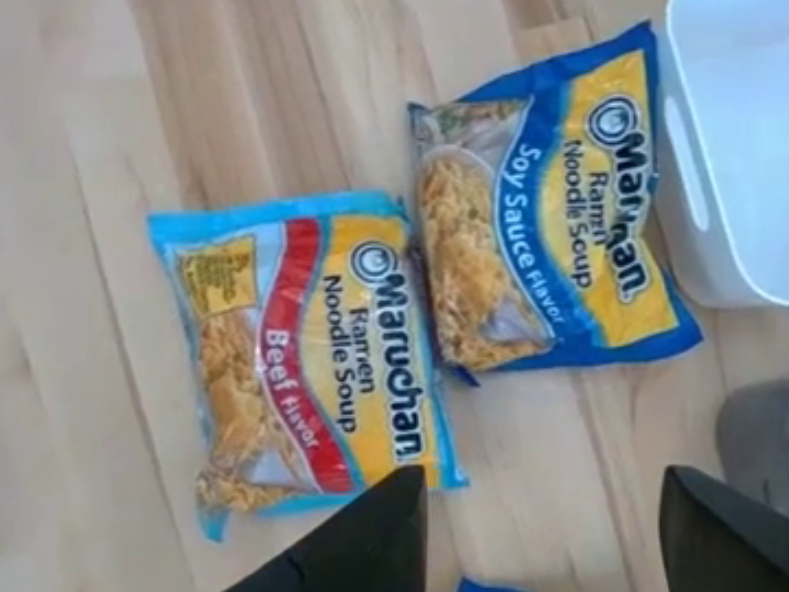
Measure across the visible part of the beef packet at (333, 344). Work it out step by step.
True span ≈ 10.1 cm
Edges: (198, 374), (427, 324)
Span in pixels = √((427 - 198)² + (374 - 324)²) = 234 px
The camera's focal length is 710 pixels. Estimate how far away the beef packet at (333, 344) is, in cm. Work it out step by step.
Distance from the camera = focal length × true span / span in pixels = 710 × 10.1 / 234 = 30.6 cm
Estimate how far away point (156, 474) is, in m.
0.330
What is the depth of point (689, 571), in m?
0.092
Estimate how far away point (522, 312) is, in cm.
30.1
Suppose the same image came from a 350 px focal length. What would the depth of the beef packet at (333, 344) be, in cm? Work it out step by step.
Distance from the camera = focal length × true span / span in pixels = 350 × 10.1 / 234 = 15.1 cm
